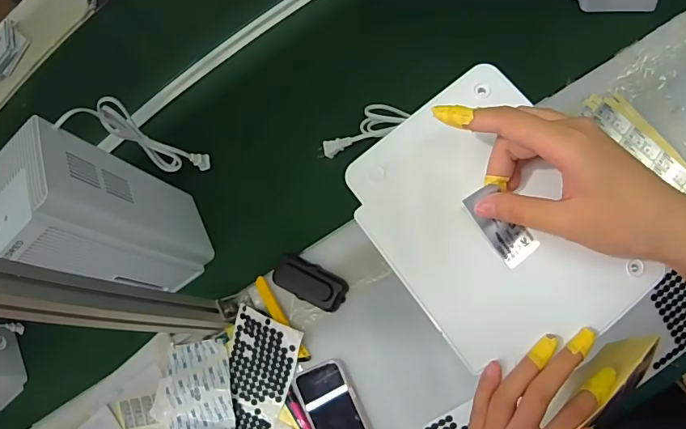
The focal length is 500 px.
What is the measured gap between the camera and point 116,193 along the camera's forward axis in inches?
24.08

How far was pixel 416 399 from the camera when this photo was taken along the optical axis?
62.7cm

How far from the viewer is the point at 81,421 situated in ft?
2.570

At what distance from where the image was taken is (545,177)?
30.8 centimetres

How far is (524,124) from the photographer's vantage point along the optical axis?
0.846 feet

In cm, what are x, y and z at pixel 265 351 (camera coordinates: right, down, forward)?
(-11.4, 19.8, 70.1)

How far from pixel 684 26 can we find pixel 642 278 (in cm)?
59.0

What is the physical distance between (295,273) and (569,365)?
0.471 metres

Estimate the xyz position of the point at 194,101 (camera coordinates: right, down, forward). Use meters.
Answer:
(-0.267, -0.203, 0.856)

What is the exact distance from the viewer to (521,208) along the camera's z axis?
276mm

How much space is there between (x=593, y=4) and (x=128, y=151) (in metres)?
0.822

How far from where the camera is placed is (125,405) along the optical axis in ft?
2.450

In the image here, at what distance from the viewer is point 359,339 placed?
26.19 inches

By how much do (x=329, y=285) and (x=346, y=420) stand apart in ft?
0.611

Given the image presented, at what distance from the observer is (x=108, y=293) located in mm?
641

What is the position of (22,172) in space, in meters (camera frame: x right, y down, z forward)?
(-0.367, -0.050, 0.485)
